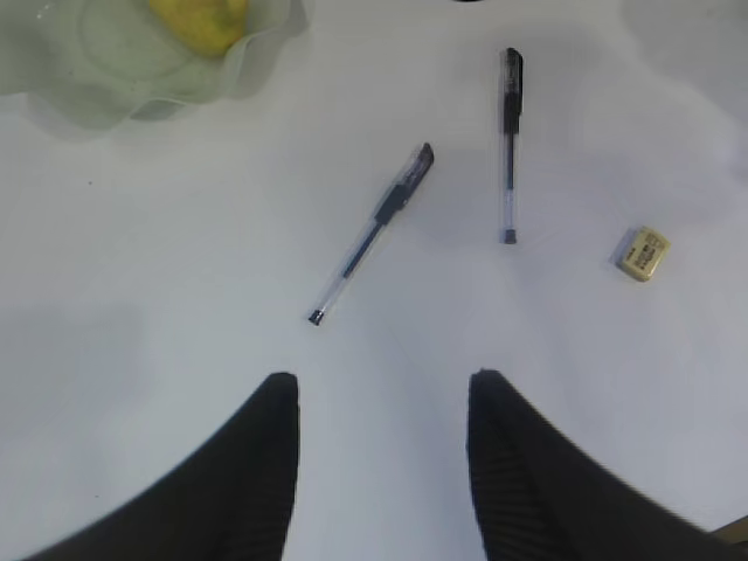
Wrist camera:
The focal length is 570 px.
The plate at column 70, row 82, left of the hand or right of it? left
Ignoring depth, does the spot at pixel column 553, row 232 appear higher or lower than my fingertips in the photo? Higher
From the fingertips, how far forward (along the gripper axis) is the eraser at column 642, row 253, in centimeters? 27.2
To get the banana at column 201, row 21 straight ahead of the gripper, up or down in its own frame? up
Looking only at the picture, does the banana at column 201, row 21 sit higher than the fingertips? Yes
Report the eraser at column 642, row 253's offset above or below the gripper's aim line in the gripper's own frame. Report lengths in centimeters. down: 6.4
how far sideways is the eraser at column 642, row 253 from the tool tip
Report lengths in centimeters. right: 17.9
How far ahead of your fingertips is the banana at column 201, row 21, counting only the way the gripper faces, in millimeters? 305
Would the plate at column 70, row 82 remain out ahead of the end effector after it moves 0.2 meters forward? Yes
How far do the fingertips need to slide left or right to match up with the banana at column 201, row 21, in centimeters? left: 11.7
